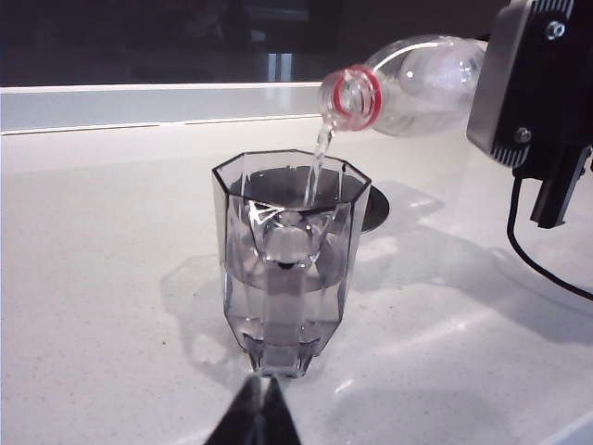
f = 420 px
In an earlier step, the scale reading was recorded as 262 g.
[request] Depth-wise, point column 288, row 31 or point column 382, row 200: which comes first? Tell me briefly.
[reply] I'd say point column 382, row 200.
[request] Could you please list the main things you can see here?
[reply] Clear bottle, faceted clear cup, black disc, robot parts, pale countertop
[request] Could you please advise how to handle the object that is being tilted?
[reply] Hold it steady and tilt gently
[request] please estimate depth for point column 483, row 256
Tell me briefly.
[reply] Its depth is about 0.360 m.
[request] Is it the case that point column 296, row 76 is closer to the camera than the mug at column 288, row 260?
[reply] No
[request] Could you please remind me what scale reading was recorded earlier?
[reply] 262 g
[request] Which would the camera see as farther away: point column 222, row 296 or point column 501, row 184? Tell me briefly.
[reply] Point column 501, row 184 is farther.
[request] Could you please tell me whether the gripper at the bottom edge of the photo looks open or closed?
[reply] Its dark fingertips appear to be together, so it looks closed.
